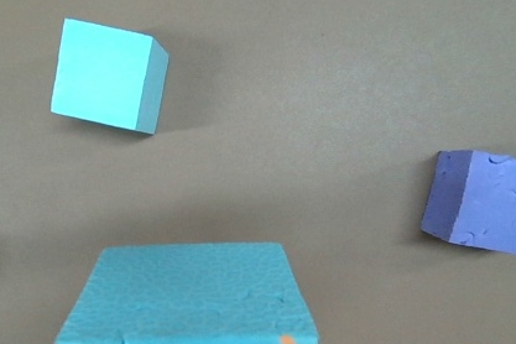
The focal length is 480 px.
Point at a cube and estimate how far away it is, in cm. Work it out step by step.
Location: (493, 201)
Endpoints: (486, 247), (506, 155)
Size in the image = √((506 - 486)² + (247 - 155)²) = 94 px
Actual size ≈ 5.9 cm
Distance from the camera = focal length × actual size / size in the image = 480 × 5.9 / 94 = 30.1 cm
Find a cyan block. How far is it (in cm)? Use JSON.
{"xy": [187, 343], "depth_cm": 10.5}
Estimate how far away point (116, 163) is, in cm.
37.7
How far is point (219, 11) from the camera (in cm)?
35.6
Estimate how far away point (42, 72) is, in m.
0.37
